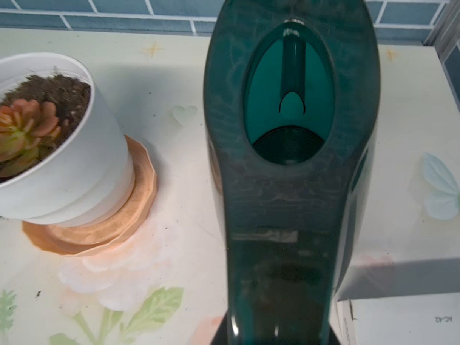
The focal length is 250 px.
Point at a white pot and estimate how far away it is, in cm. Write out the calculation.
Location: (76, 187)
Edges: (17, 55), (17, 218)
Size in the image = 218 − 55 = 163 px
Actual size ≈ 13.6 cm
Depth = focal length × actual size / size in the image = 250 × 13.6 / 163 = 20.9 cm
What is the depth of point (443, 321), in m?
0.206
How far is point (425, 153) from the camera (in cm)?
33.3
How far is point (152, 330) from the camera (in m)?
0.236
